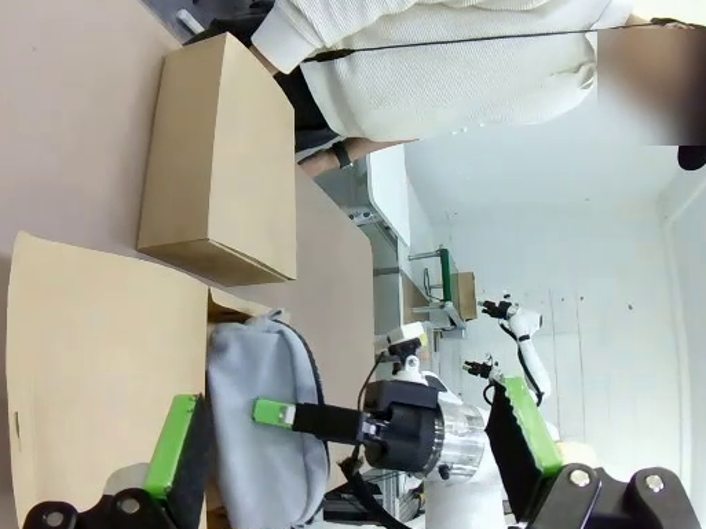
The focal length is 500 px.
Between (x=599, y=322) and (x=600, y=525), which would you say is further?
(x=599, y=322)

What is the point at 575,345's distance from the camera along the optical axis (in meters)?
3.387

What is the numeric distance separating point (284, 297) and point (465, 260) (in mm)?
3272

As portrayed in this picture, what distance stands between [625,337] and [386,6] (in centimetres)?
337.7

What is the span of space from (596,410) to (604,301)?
0.808m

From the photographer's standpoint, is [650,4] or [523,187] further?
[523,187]

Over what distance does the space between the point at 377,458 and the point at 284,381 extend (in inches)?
4.78

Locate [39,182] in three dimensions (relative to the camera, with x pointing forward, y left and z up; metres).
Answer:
(0.345, 0.253, 0.068)

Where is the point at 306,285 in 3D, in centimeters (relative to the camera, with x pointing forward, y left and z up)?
(87.4, 8.2, -3.6)

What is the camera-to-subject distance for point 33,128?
0.340 meters

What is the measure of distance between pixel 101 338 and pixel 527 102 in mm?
818

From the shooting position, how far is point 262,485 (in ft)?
1.428

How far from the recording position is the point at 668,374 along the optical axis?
307.2 cm

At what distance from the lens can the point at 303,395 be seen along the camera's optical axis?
18.46 inches

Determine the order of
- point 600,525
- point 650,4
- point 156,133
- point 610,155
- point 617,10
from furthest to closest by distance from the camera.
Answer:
1. point 610,155
2. point 650,4
3. point 617,10
4. point 156,133
5. point 600,525

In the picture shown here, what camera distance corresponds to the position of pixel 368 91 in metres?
0.844

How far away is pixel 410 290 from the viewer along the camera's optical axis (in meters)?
2.322

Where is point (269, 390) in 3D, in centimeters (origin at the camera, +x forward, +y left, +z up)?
(46.6, 8.0, -12.2)

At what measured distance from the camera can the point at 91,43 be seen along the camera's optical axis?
1.329 ft

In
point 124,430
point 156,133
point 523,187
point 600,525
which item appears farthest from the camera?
point 523,187

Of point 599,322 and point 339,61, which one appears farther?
point 599,322

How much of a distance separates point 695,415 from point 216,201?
11.806ft

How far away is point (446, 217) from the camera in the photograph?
4.038 metres
